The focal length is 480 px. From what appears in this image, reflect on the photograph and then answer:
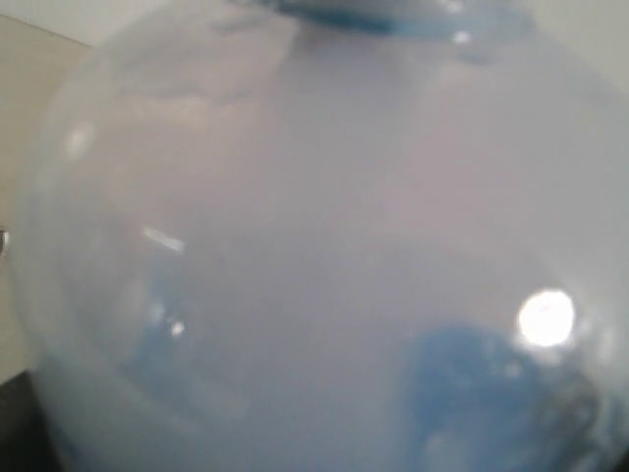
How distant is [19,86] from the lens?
42.7 centimetres

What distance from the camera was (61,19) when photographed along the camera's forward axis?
0.516 m

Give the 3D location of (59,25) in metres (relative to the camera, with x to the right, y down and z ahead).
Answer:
(-0.271, -0.204, 0.523)

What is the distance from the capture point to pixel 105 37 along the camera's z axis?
0.491m

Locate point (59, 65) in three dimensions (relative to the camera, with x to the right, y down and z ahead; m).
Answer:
(-0.239, -0.142, 0.461)

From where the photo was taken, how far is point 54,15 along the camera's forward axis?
517 millimetres

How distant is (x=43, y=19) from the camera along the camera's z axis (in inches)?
20.82

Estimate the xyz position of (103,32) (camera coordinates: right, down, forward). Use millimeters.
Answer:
(-212, -185, 495)

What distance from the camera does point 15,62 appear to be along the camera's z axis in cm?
46.0

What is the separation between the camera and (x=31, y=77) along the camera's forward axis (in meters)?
0.441

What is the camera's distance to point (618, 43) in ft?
0.948

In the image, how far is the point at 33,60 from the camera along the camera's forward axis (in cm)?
46.5
